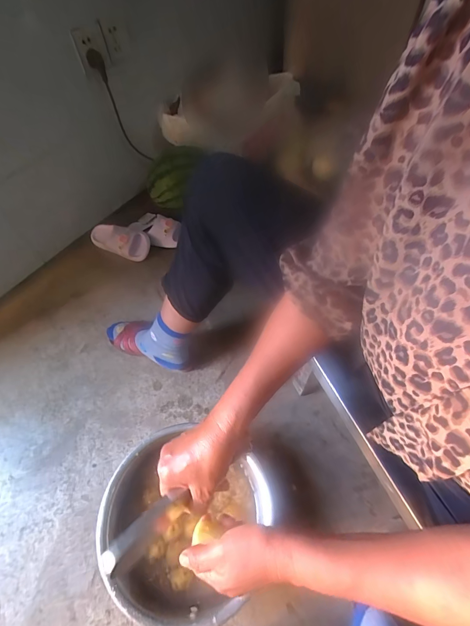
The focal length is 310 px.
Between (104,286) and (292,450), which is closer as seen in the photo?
(292,450)

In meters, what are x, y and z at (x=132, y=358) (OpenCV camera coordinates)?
(-0.260, 0.115, 0.780)

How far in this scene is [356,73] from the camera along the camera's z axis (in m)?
1.142

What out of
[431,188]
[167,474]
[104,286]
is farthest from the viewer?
[104,286]

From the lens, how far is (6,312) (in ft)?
2.836

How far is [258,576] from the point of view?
0.923 ft

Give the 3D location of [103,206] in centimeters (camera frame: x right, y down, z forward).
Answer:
(-44.9, -36.3, 104.5)

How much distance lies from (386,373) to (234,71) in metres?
1.153

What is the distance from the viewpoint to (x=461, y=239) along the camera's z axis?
203 mm

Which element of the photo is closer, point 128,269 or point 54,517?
point 54,517

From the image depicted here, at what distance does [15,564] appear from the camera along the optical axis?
56.7 centimetres

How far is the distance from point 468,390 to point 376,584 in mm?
179

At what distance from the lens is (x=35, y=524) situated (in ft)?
1.958

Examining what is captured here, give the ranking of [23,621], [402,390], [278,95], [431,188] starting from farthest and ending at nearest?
[278,95] → [23,621] → [402,390] → [431,188]

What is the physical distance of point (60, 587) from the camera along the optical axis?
0.545m

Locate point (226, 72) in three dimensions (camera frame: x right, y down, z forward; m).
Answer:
(-0.028, -0.802, 1.022)

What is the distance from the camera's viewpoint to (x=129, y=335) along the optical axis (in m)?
0.758

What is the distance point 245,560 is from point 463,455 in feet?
0.686

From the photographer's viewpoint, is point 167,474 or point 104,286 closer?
point 167,474

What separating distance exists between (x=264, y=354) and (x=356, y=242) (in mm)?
154

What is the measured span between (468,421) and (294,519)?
0.487 meters

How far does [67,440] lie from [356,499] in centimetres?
62.0

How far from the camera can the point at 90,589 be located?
53.9 centimetres
